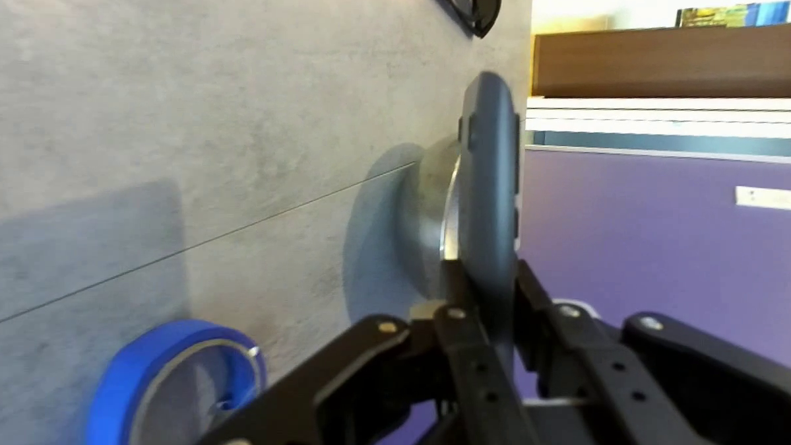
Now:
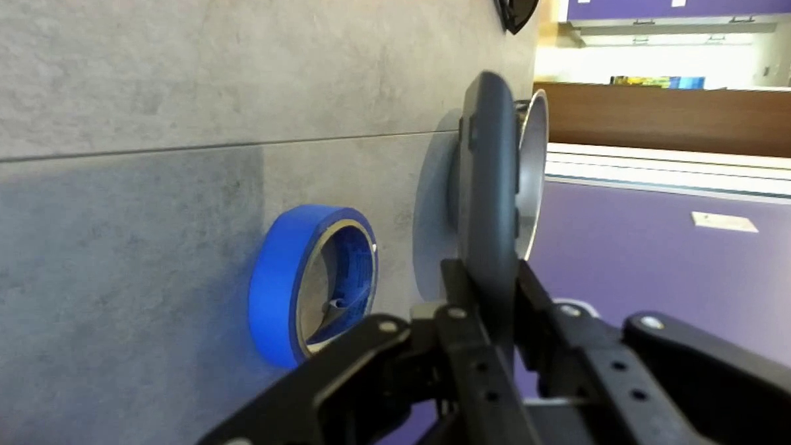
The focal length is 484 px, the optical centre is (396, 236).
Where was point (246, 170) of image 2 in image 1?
[52, 328]
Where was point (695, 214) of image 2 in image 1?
[739, 190]
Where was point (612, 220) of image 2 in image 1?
[642, 199]
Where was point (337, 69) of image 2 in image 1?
[184, 177]
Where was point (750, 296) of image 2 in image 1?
[784, 295]
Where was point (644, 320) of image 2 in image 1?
on the gripper
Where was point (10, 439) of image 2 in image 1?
out of view
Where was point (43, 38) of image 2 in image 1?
out of view
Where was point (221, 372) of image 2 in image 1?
out of view
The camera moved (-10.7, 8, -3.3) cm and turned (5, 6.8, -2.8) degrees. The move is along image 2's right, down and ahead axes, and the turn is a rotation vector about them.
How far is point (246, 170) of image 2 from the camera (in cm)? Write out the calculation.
Match in image 1: (52, 328)
Lens distortion: small
With the camera's turn undone = (52, 328) rotated by (-5, -6.8, 2.8) degrees = (-57, 364)
Parallax in x = -57 - 246 = -303 px
Pixels from centre = -57 - 396 = -453 px
Depth = (focal length * move right - pixels from centre * move ahead) / parallax = (484 * (-10.7) - (-453) * (-3.3)) / (-303) = (-5178.8 - 1494.9) / (-303) = -6673.7 / (-303) = 22.0 cm
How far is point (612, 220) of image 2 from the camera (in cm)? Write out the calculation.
Match in image 1: (642, 199)
Lens distortion: small
With the camera's turn undone = (642, 199) rotated by (-5, -6.8, 2.8) degrees = (574, 252)
Parallax in x = 574 - 612 = -38 px
Pixels from centre = 574 - 396 = 178 px
Depth = (focal length * move right - pixels from centre * move ahead) / parallax = (484 * (-10.7) - 178 * (-3.3)) / (-38) = (-5178.8 - (-587.4)) / (-38) = -4591.4 / (-38) = 120.8 cm
